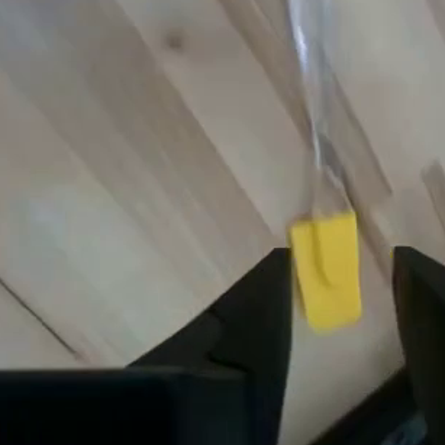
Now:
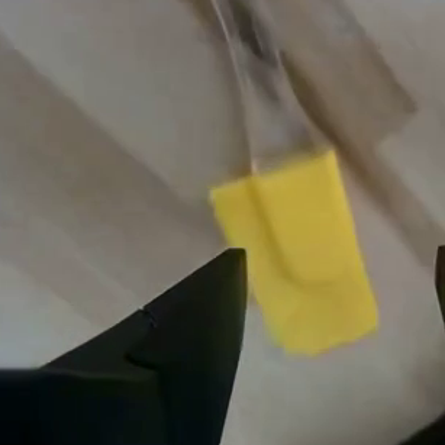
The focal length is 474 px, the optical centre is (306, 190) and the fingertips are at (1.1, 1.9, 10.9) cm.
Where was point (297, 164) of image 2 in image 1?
[337, 218]
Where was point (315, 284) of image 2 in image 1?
[335, 286]
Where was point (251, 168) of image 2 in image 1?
[312, 218]
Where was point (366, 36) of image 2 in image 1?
[374, 154]
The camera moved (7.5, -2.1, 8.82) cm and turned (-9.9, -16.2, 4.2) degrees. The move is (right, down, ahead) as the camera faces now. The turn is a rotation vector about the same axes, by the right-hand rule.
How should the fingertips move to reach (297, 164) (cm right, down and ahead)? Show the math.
Same point in image 1: (337, 218)
Lens distortion: small
Corrected for the turn = (337, 218) rotated by (9.9, 16.2, -4.2) degrees = (478, 127)
Parallax in x = 478 - 297 = 181 px
Pixels from centre = 478 - 306 = 172 px
Depth = (focal length × move right - pixels from centre × move ahead) / parallax = (474 × 7.5 - 172 × 8.82) / 181 = (3555 - 1517.04) / 181 = 2037.96 / 181 = 11.3 cm
Right of the camera = (x - centre x) × depth / focal length = (297 - 306) × 11.3 / 474 = -0.2 cm
Down from the camera = (y - centre y) × depth / focal length = (164 - 190) × 11.3 / 474 = -0.6 cm
Offset = (right, down, depth) - fingertips = (-0.2, -0.6, 11.3) - (1.1, 1.9, 10.9) = (-1.3, -2.5, 0.4) cm
Would the fingertips close on that exact spot? no
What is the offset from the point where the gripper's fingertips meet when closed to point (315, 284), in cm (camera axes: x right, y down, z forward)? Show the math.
Same point in image 1: (335, 286)
Lens distortion: small
Corrected for the turn = (335, 286) rotated by (9.9, 16.2, -4.2) degrees = (478, 198)
Parallax in x = 478 - 315 = 163 px
Pixels from centre = 478 - 306 = 172 px
Depth = (focal length × move right - pixels from centre × move ahead) / parallax = (474 × 7.5 - 172 × 8.82) / 163 = (3555 - 1517.04) / 163 = 2037.96 / 163 = 12.5 cm
Right of the camera = (x - centre x) × depth / focal length = (315 - 306) × 12.5 / 474 = 0.2 cm
Down from the camera = (y - centre y) × depth / focal length = (284 - 190) × 12.5 / 474 = 2.5 cm
Offset = (right, down, depth) - fingertips = (0.2, 2.5, 12.5) - (1.1, 1.9, 10.9) = (-0.9, 0.6, 1.6) cm
Would the fingertips close on that exact spot? maybe
